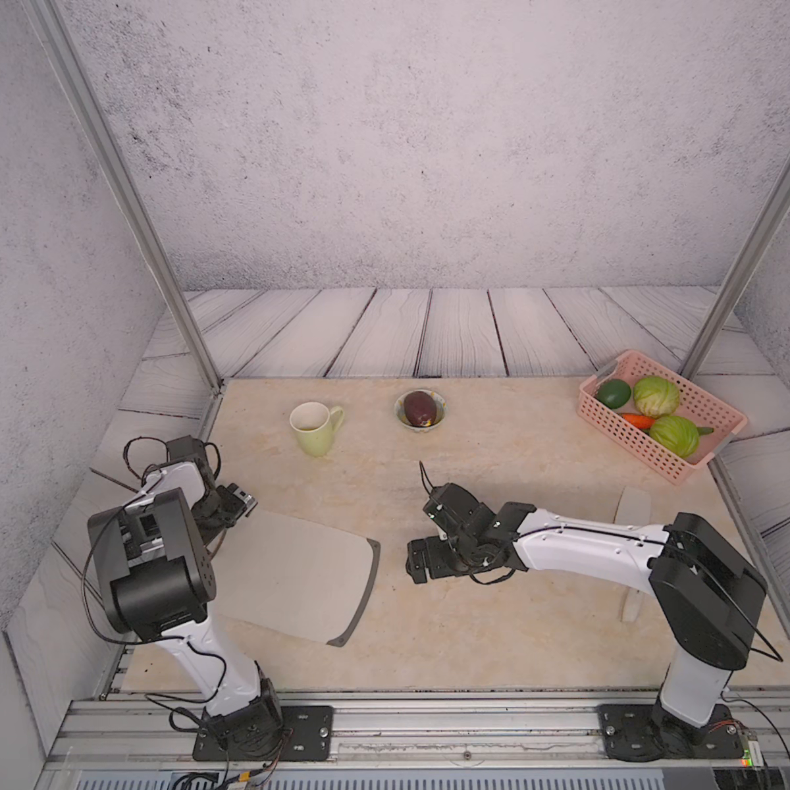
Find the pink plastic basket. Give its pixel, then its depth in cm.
(698, 403), 111.3 cm
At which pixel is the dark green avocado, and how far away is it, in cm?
(613, 394), 115.1 cm
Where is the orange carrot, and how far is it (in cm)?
(644, 424), 102.2 cm
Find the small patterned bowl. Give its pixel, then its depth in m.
(421, 411), 1.089 m
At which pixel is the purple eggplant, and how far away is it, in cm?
(420, 407), 110.0 cm
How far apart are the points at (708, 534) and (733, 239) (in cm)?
76.2
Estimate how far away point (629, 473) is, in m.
1.055
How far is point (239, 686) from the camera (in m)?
0.618
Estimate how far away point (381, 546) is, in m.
0.955
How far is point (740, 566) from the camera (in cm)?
49.7
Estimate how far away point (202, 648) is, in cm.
55.3
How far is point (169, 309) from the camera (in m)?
1.074
